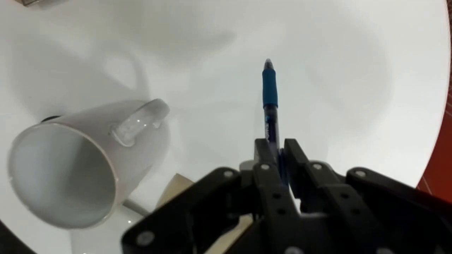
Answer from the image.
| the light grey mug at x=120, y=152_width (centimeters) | 8.7 |
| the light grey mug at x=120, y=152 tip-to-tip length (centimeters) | 14.8 |
